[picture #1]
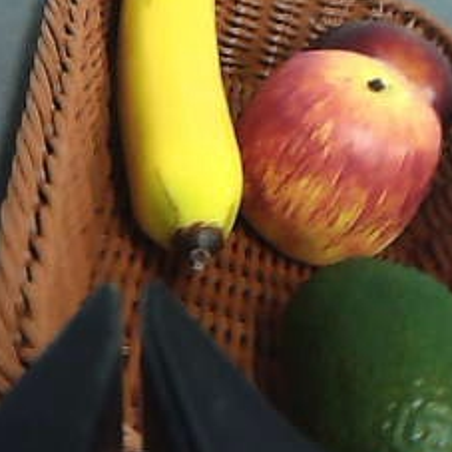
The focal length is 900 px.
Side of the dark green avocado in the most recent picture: right.
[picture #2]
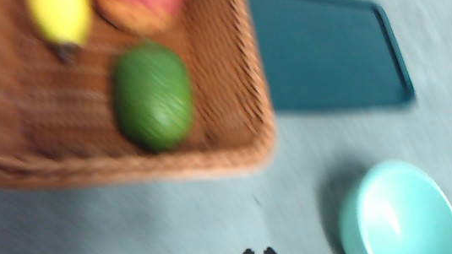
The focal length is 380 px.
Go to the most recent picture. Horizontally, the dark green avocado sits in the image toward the left.
